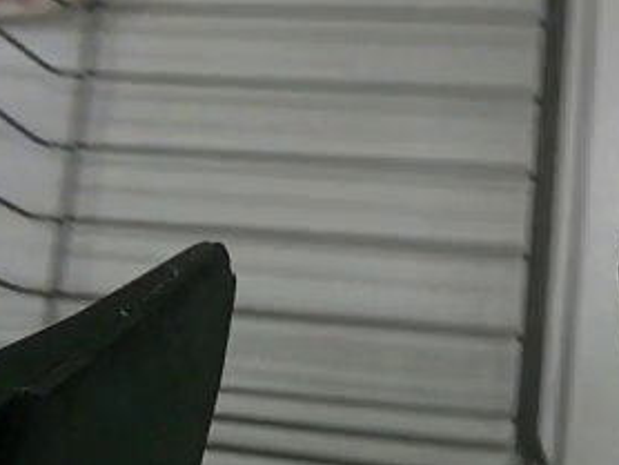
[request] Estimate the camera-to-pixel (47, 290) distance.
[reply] approximately 40.7 centimetres
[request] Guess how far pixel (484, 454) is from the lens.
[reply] approximately 34.3 centimetres
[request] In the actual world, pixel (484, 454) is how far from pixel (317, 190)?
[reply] approximately 12.5 centimetres
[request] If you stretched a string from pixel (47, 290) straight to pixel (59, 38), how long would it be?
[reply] approximately 11.3 centimetres
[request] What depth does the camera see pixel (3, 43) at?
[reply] approximately 42.4 centimetres
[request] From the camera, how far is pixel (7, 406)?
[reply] approximately 8.7 centimetres
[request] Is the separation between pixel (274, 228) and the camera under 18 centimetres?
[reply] no
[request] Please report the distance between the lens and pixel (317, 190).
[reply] approximately 37.2 centimetres
